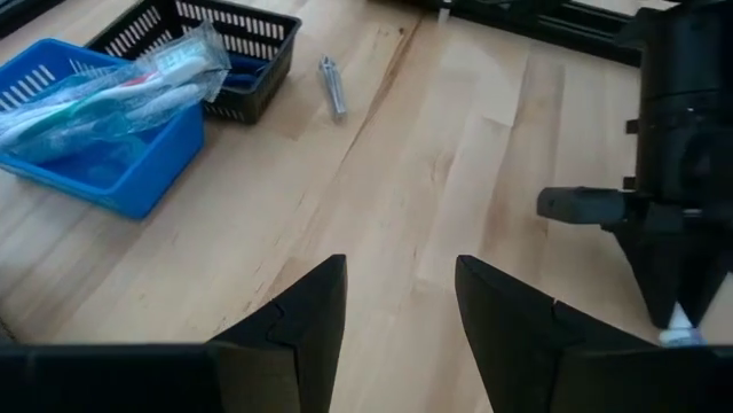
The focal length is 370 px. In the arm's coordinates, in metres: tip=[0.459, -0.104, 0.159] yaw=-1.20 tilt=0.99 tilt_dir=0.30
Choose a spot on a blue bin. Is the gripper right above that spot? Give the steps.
Blue bin: pixel (128, 188)
Spot straight below the gripper: (359, 386)
Gap right in the image: about -0.160 m
Gap up in the image: about 0.106 m
Image right, in the arm's axes = (cos(yaw), sin(yaw)) = (cos(-1.20), sin(-1.20)) = (0.362, -0.932)
Image up, in the arm's axes = (-sin(yaw), cos(yaw)) = (0.932, 0.362)
Move = gap right * image right + gap up * image up = -0.160 * (0.362, -0.932) + 0.106 * (0.932, 0.362) = (0.041, 0.187) m
Goal = tip + move = (0.459, -0.104) + (0.041, 0.187) = (0.500, 0.083) m
Length of the move = sqrt(0.041^2 + 0.187^2) = 0.191 m
Lined up (within 0.02 m)? 0.191 >= 0.02, so no
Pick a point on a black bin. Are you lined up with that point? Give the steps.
Black bin: pixel (258, 32)
Spot straight below the gripper: (359, 386)
Gap right in the image: about -0.112 m
Gap up in the image: about 0.306 m
Image right, in the arm's axes = (cos(yaw), sin(yaw)) = (cos(-1.20), sin(-1.20)) = (0.362, -0.932)
Image up, in the arm's axes = (-sin(yaw), cos(yaw)) = (0.932, 0.362)
Move = gap right * image right + gap up * image up = -0.112 * (0.362, -0.932) + 0.306 * (0.932, 0.362) = (0.245, 0.215) m
Goal = tip + move = (0.459, -0.104) + (0.245, 0.215) = (0.704, 0.111) m
Length of the move = sqrt(0.245^2 + 0.215^2) = 0.326 m
Lined up (within 0.02 m)? 0.326 >= 0.02, so no
